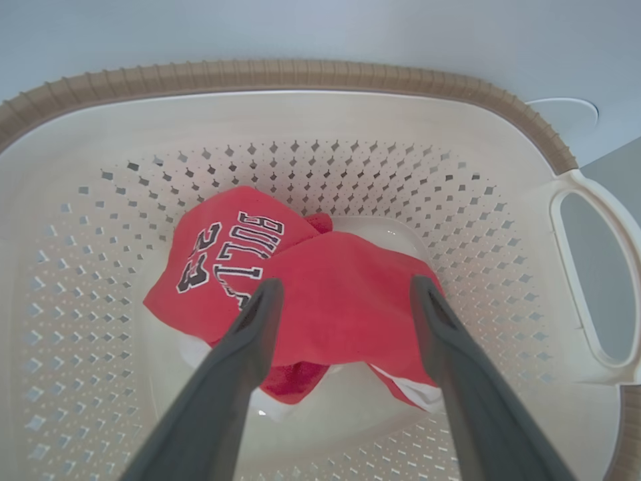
Q: What distance is the spot at (20, 376) from the camera at?
A: Maybe 15.5 cm.
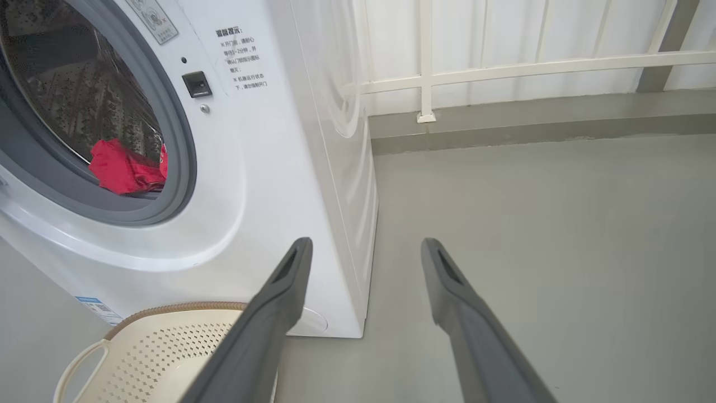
Q: What distance is the spot at (72, 350) from the camera at?
A: Maybe 61.5 cm.
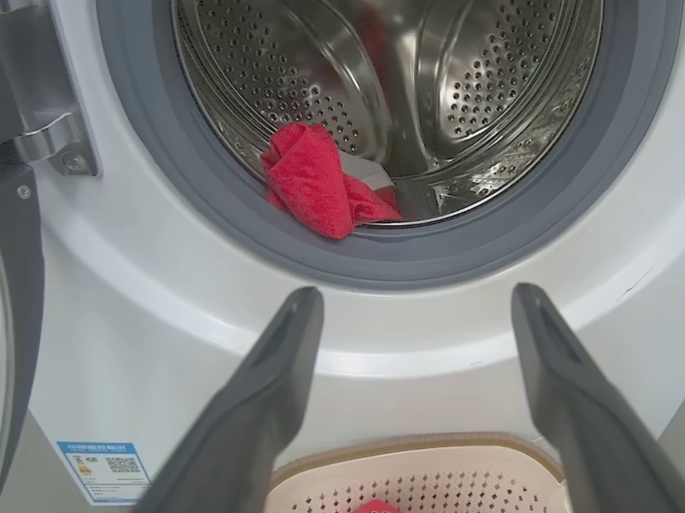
Q: What distance is the spot at (523, 512) from the camera at?
A: Maybe 47.4 cm.
